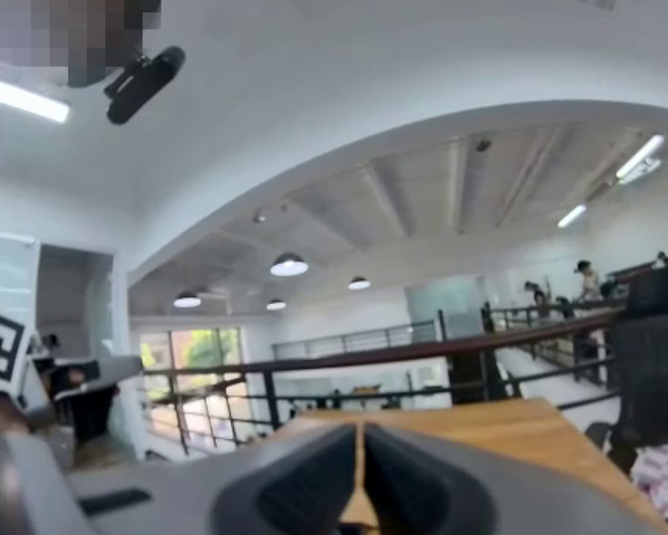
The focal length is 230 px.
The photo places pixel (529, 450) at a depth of 0.32 m.
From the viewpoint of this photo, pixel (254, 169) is 1.65 m away.
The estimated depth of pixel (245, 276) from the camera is 6.57 m.
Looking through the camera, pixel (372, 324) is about 6.19 m away.
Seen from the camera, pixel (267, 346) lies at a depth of 7.15 m.
